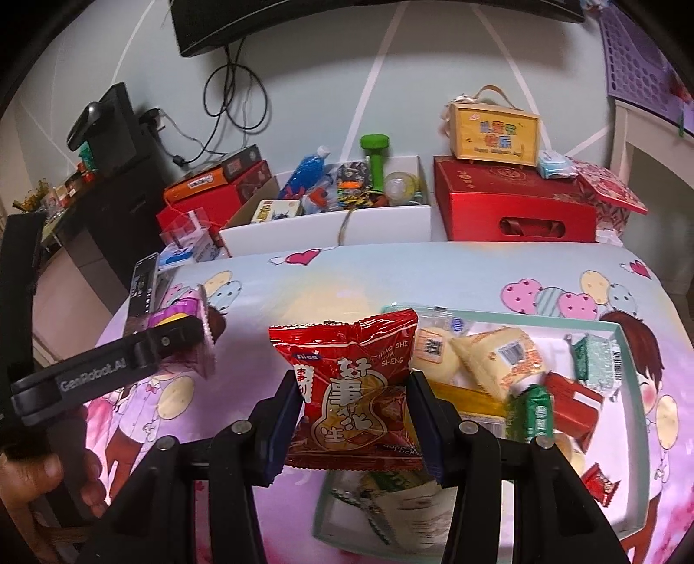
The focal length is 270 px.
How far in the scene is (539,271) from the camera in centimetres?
30.6

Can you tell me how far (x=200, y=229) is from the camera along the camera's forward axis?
1.987 ft

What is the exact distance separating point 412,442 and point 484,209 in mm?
423

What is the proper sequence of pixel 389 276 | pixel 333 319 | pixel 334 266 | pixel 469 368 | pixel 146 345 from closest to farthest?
pixel 146 345 < pixel 469 368 < pixel 333 319 < pixel 389 276 < pixel 334 266

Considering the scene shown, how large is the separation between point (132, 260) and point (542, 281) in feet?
3.017

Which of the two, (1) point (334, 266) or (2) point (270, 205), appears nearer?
(1) point (334, 266)

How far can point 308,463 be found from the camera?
116 mm

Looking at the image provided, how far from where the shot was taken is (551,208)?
1.211ft

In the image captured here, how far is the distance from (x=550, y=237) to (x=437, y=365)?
1.308 feet

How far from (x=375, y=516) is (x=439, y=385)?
0.111 m

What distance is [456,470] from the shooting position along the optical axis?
0.210ft

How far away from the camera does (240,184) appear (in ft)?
1.838

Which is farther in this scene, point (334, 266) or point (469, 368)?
point (334, 266)

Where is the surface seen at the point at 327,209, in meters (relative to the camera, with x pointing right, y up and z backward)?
(-0.053, 0.210, -0.555)

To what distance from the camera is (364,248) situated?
409mm

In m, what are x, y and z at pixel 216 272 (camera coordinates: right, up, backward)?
(-0.250, 0.063, -0.446)

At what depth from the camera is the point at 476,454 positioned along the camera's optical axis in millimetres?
63
